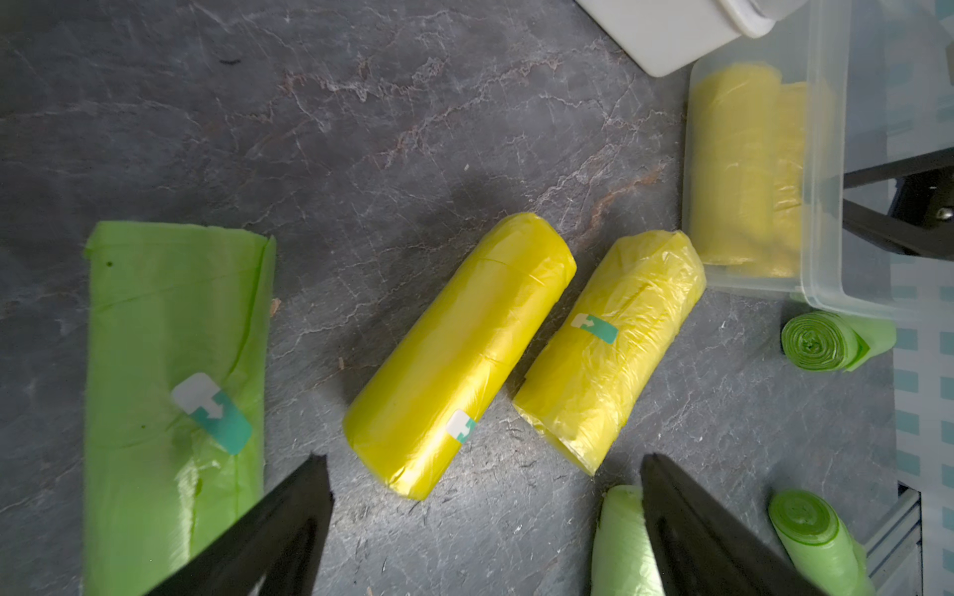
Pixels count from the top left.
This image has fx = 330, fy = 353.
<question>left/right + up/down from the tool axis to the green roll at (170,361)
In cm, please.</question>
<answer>9.7 left, then 2.2 up</answer>
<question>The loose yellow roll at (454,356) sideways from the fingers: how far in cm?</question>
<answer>1.2 left</answer>
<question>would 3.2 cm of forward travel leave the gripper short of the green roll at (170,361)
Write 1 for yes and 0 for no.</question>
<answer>0</answer>
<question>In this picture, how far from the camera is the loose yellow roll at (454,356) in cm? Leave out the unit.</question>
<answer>14.6</answer>
